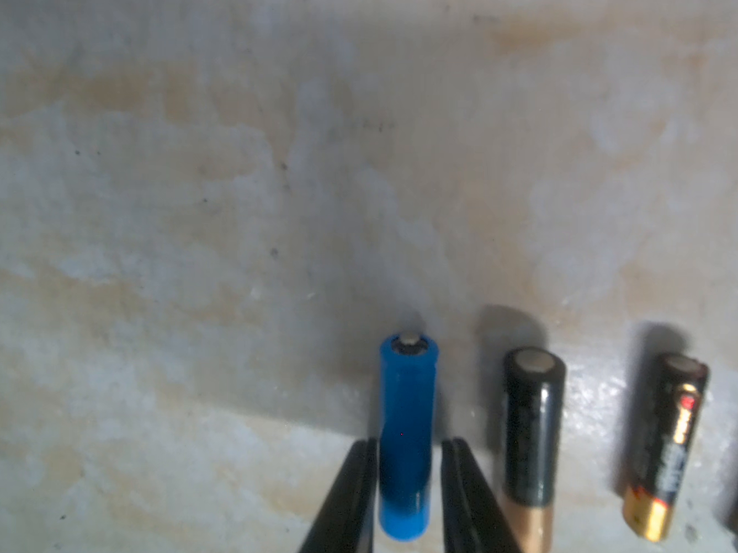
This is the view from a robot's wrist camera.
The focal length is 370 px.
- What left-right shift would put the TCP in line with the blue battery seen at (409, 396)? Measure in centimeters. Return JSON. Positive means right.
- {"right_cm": -0.2}
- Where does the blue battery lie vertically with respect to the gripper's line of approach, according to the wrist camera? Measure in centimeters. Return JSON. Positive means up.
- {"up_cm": 2.1}
